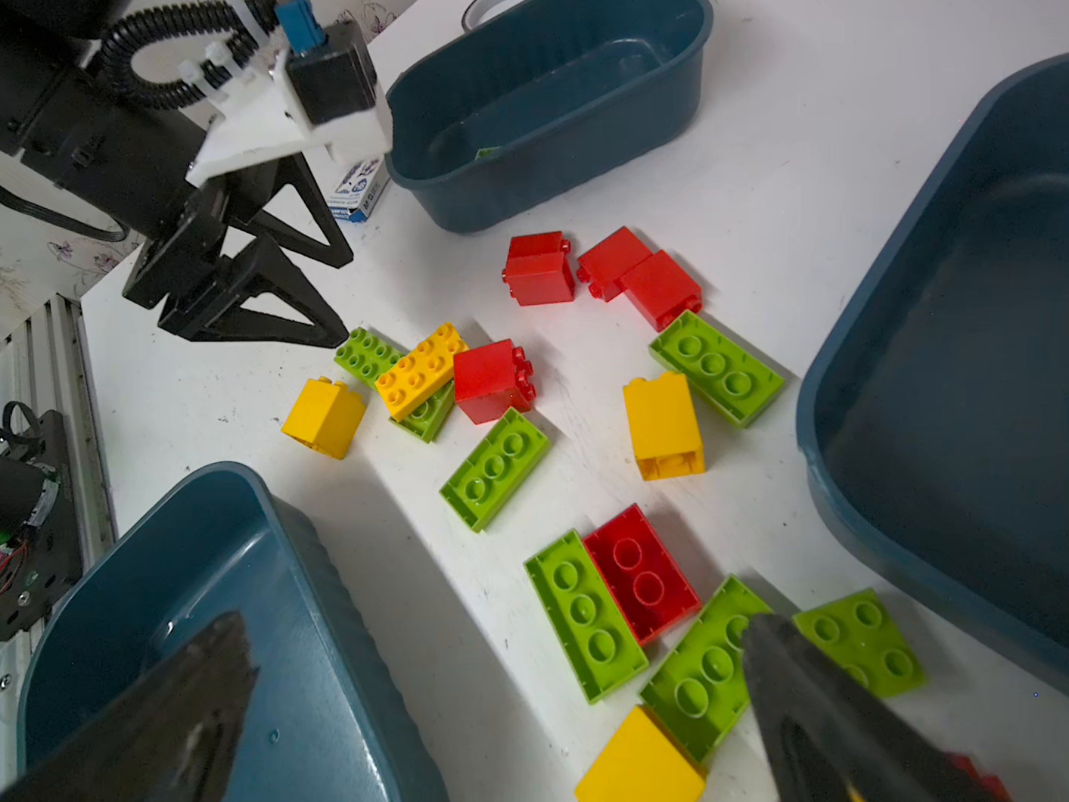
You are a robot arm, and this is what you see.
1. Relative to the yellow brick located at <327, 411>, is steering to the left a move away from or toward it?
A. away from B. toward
B
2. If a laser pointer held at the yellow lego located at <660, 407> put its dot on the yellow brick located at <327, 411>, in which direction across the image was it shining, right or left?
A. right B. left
B
